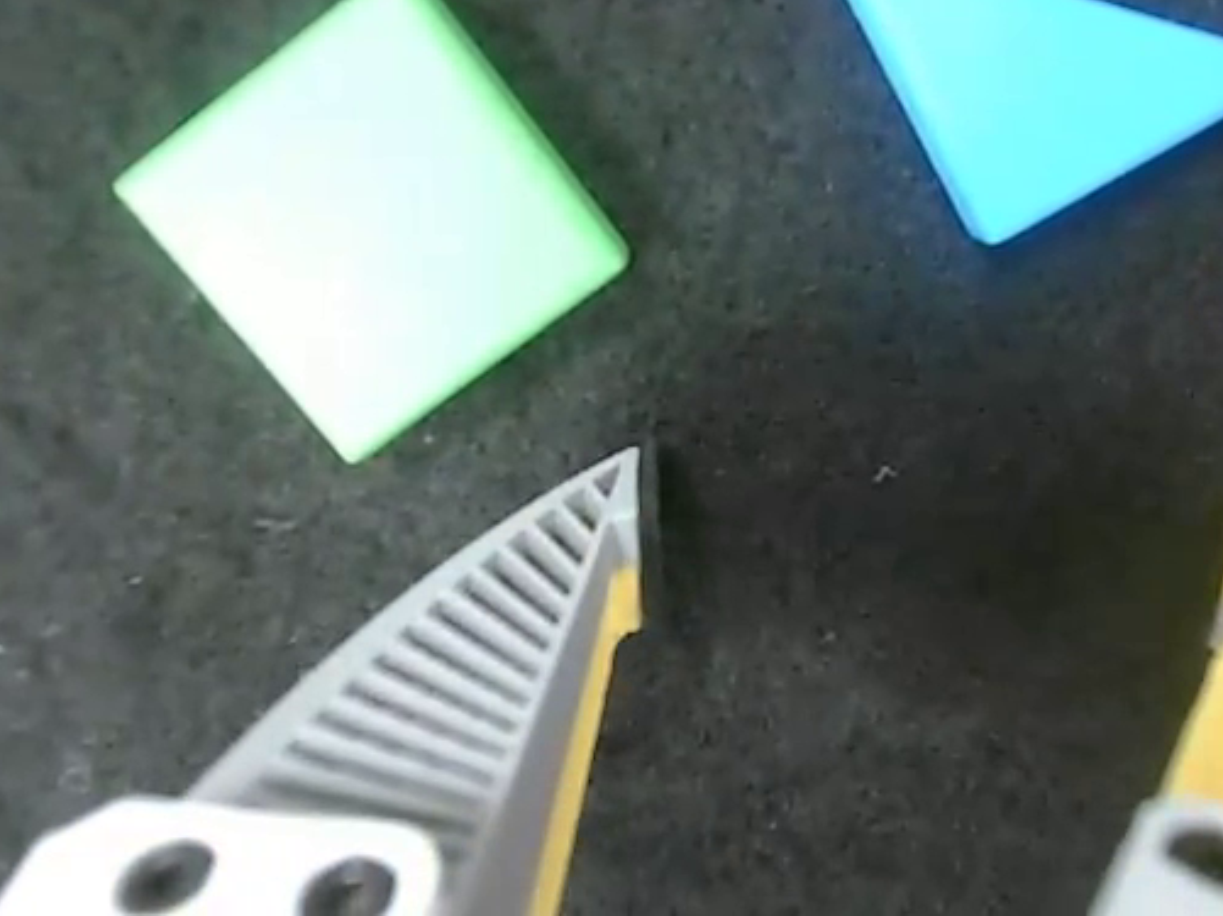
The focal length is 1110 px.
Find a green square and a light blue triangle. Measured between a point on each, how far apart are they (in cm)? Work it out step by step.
Green square: at (369, 208), depth ≈ 10.6 cm
Light blue triangle: at (1041, 74), depth ≈ 10.5 cm
Difference across the image ≈ 6.5 cm
Depth difference = 10.6 − 10.5 = 0.1 cm
Total distance = √(difference across the image² + depth difference²) = √(6.5² + 0.1²) = 6.5 cm
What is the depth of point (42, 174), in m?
0.114
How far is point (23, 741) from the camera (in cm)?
12.9
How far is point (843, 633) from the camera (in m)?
0.128
